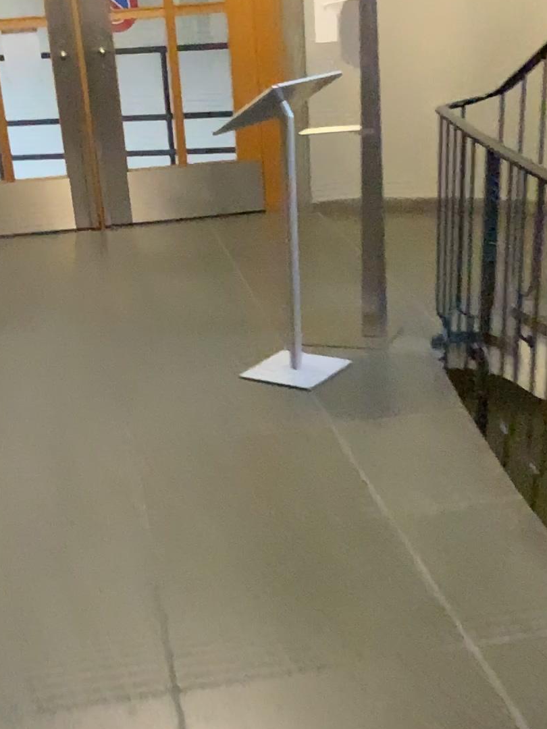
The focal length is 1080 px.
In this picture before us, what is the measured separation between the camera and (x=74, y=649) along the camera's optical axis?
2.52 m

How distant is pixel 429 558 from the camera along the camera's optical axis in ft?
9.26

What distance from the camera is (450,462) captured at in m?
3.36

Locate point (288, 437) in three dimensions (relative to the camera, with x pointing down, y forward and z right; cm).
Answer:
(24, 362, 5)

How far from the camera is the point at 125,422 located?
3.82 metres

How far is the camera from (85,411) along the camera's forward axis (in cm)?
393

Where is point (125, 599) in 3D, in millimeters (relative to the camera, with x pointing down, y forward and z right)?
(597, 2717, -376)

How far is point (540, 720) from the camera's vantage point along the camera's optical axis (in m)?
2.18

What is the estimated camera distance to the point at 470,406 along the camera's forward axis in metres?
3.71

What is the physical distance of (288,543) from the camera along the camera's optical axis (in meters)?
2.94

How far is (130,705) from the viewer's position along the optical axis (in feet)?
7.56

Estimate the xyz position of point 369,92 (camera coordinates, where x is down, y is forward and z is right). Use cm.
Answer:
(-101, 418, 36)
